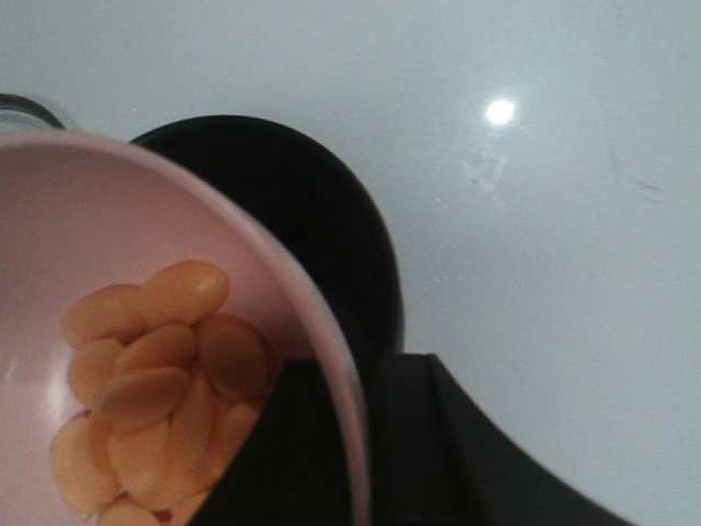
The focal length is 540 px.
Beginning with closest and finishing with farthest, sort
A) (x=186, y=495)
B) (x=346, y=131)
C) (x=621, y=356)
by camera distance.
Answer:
1. (x=186, y=495)
2. (x=621, y=356)
3. (x=346, y=131)

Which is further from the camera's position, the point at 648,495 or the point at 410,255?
the point at 410,255

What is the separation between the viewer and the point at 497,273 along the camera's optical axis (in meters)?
0.295

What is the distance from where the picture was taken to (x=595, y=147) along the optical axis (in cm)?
30.1

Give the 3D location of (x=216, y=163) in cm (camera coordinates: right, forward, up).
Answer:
(-6.8, 27.9, 5.1)

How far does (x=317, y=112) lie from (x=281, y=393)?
0.264 meters

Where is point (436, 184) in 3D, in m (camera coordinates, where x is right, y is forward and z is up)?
(0.049, 0.312, 0.045)

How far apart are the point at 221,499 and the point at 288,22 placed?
1.112 feet

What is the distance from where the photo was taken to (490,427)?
0.087 meters

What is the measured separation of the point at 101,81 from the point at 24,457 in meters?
0.293

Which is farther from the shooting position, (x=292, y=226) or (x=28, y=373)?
(x=292, y=226)

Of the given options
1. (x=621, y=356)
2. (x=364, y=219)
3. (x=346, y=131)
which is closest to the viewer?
(x=364, y=219)

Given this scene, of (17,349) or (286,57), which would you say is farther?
(286,57)

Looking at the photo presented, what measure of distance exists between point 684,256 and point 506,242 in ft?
0.285

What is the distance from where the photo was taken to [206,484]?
0.486 feet

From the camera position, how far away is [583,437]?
26.6 cm

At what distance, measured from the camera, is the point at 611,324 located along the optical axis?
27.8 cm

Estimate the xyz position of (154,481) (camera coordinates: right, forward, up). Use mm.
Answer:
(-52, 148, -58)

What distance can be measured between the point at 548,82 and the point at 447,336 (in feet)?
0.518

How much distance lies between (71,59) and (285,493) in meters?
0.398

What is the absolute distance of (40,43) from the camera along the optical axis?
0.389 metres

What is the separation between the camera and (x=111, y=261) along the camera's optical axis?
0.146 metres

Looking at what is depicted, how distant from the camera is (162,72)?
1.187ft
